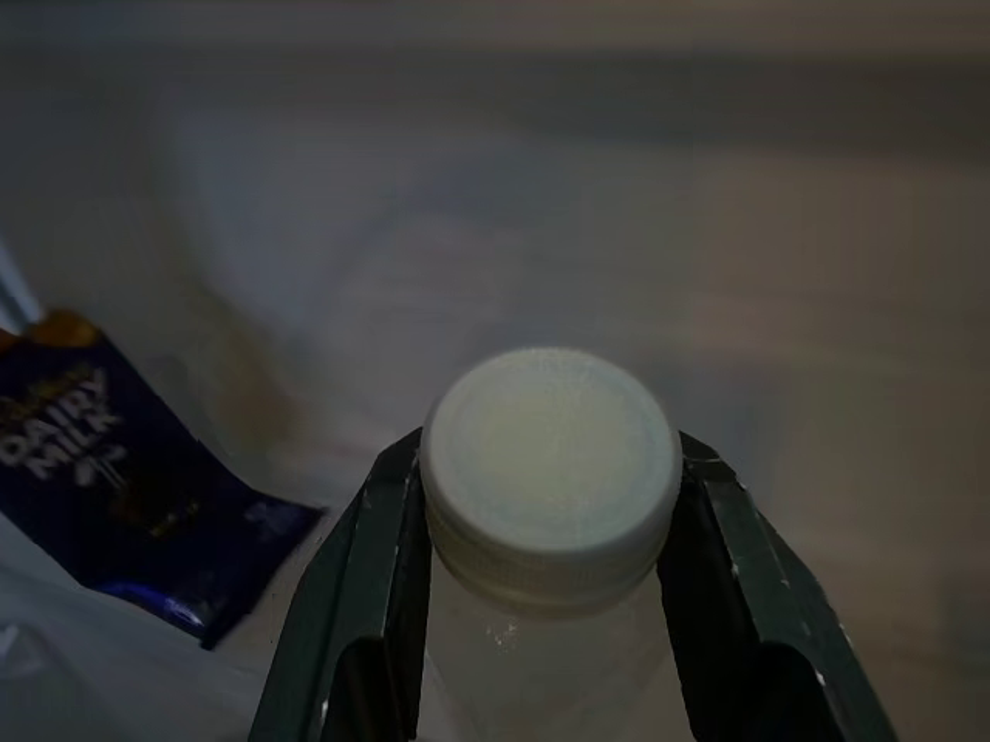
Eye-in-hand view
### Width across the white cap, please.
3.2 cm.

### what is distance of the white cap to the camera
8.2 cm.

### How far does the purple Dairy Milk bar lie from the point of view of this shot?
16.1 cm.

